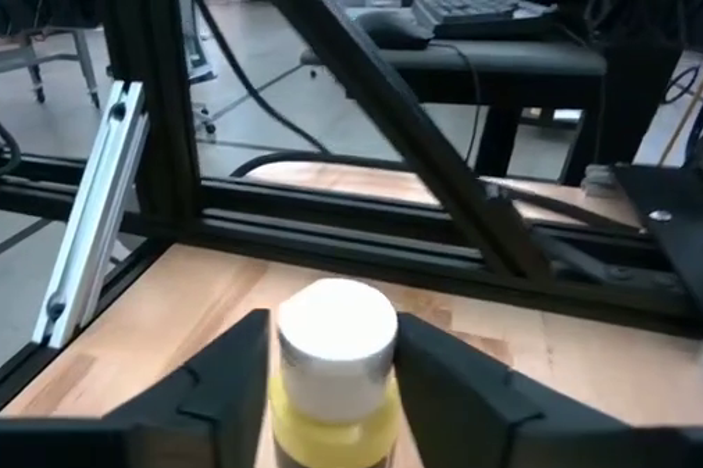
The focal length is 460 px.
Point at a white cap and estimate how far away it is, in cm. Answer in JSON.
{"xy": [338, 320], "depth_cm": 10.2}
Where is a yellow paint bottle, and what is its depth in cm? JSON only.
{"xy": [335, 403], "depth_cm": 9.8}
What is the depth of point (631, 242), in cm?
26.9
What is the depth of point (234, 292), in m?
0.268
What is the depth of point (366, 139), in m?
2.712
